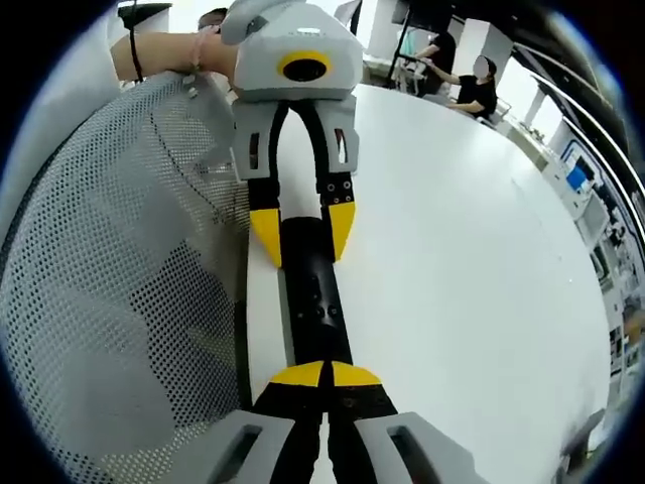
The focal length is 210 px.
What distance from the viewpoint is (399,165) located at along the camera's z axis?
26.7 centimetres

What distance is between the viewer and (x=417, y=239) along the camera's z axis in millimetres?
203

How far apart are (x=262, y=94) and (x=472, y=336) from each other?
0.261 meters

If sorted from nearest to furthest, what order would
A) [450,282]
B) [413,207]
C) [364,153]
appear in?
[450,282] → [413,207] → [364,153]

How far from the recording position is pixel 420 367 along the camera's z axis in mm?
141

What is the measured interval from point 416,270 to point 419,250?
0.96 inches

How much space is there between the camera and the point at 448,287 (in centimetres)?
17.9

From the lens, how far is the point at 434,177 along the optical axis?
267 mm

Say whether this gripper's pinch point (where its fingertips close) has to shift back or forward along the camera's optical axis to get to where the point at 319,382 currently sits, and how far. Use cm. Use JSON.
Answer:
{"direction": "back", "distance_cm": 4.2}

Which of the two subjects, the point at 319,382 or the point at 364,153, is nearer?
the point at 319,382

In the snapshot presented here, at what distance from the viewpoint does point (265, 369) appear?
0.131 metres

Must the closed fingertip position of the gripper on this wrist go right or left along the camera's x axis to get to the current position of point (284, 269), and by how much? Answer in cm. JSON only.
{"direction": "left", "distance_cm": 4.2}

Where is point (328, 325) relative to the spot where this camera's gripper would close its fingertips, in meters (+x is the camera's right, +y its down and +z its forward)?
(-0.008, -0.011, 0.011)

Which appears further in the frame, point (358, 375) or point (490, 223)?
point (490, 223)

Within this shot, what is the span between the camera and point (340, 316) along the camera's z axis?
5.74 inches

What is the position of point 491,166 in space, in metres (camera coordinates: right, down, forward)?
(0.395, -0.218, 0.348)

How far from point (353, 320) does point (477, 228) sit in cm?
21.4

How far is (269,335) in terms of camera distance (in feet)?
0.470

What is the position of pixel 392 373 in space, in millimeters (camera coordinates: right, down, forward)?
(52, 86, 138)

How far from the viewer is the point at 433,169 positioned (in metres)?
0.280

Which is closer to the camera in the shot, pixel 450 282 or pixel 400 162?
pixel 450 282

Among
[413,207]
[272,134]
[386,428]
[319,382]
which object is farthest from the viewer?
[413,207]

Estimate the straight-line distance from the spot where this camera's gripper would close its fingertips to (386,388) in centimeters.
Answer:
5.4

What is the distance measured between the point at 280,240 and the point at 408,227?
13.3 cm

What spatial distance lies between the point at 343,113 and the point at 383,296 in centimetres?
14.8

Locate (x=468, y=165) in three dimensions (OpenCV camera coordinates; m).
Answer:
(0.283, -0.184, 0.316)

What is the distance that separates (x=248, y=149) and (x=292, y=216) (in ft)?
0.270
